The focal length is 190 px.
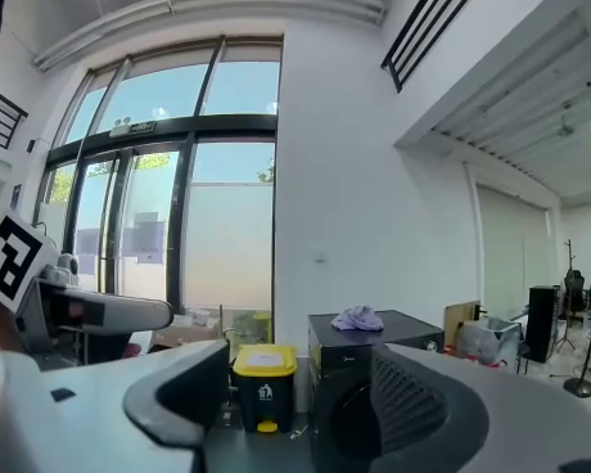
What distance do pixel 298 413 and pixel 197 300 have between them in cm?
130.8

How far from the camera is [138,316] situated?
12.7cm

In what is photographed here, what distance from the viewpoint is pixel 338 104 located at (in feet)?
5.849

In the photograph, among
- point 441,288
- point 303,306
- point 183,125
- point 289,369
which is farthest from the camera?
point 183,125

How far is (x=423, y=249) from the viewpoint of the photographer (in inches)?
65.61

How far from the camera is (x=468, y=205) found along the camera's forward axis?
1.872 metres

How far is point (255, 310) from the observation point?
1670 millimetres

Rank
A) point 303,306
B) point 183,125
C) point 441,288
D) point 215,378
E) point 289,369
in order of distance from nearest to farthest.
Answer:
point 215,378
point 289,369
point 303,306
point 441,288
point 183,125

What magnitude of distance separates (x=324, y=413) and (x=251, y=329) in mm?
1172

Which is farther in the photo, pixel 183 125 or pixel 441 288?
pixel 183 125

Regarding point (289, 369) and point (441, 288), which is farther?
point (441, 288)

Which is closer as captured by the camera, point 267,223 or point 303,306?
point 303,306

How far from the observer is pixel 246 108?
197.2 centimetres

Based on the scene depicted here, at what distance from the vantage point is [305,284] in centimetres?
148.5

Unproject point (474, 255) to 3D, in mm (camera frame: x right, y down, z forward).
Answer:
(2109, 182, 1776)

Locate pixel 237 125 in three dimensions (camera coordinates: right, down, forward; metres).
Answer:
(-0.616, -1.183, 1.878)

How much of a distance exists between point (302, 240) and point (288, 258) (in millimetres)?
183

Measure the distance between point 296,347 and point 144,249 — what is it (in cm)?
171.2

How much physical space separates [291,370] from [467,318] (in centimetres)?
201.1

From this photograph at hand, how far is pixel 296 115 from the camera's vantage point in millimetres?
1705

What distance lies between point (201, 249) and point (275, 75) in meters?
2.309

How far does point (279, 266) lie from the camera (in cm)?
147.9

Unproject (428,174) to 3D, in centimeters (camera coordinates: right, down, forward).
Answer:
(143.5, -70.0, 182.1)
